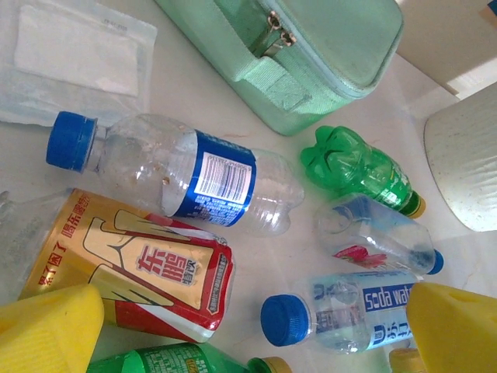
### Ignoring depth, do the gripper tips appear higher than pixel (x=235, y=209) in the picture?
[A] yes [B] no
B

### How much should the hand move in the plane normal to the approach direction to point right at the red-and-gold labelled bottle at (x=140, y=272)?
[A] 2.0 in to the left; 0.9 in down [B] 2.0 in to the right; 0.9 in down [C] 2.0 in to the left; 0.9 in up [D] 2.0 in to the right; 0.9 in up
A

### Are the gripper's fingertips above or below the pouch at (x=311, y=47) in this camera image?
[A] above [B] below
B

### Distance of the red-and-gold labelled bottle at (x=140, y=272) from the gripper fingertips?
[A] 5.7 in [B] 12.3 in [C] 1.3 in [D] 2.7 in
D

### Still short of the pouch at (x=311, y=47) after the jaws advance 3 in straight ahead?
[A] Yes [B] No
A

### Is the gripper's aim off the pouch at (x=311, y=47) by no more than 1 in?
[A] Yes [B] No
B

